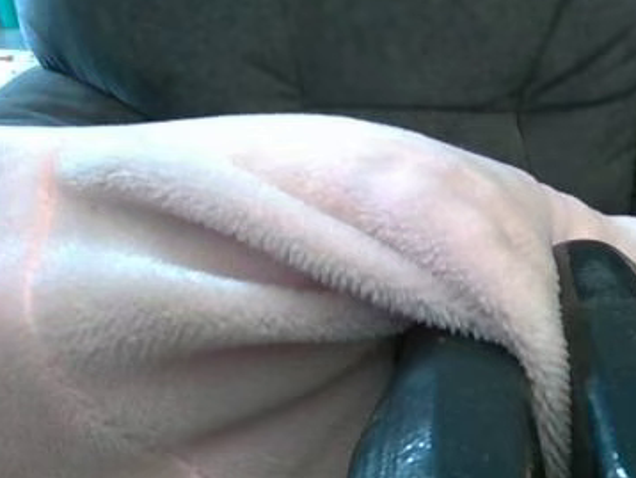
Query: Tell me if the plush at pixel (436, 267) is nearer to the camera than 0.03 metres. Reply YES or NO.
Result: NO
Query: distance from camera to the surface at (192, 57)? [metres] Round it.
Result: 0.73 metres
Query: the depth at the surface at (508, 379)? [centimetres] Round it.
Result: 6 centimetres
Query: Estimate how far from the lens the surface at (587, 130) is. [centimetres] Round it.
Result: 74 centimetres
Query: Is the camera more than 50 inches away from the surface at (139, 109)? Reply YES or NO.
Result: NO
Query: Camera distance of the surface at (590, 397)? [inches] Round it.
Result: 2 inches
